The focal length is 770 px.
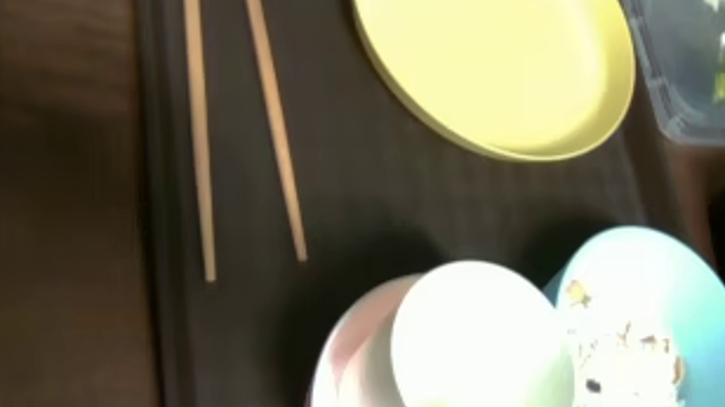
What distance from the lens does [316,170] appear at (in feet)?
1.23

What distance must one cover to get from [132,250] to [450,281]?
13.9 cm

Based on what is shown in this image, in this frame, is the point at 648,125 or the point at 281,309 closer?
the point at 281,309

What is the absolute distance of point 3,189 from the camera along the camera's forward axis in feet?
1.04

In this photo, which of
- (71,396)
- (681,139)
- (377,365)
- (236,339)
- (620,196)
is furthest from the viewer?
(681,139)

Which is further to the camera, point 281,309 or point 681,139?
point 681,139

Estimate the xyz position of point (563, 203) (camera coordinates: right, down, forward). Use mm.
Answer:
(113, 0, 428)

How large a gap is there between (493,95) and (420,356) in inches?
8.38

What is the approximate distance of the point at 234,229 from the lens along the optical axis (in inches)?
13.61

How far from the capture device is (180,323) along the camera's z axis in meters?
0.32

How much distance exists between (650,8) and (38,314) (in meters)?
0.41

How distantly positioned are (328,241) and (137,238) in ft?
0.28

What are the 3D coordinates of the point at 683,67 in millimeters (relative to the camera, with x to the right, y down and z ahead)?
(205, -87, 489)

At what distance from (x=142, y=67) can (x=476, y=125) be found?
17.6cm

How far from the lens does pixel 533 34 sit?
0.46 m

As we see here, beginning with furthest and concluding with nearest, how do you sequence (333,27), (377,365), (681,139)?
(681,139) → (333,27) → (377,365)

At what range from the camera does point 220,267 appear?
13.25 inches

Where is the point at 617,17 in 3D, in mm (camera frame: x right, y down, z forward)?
(157, -114, 474)

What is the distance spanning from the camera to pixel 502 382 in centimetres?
27.2

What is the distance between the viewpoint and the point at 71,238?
1.050ft

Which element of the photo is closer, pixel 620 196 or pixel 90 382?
pixel 90 382

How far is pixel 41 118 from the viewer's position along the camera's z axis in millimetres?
334

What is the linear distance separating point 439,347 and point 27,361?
0.16m
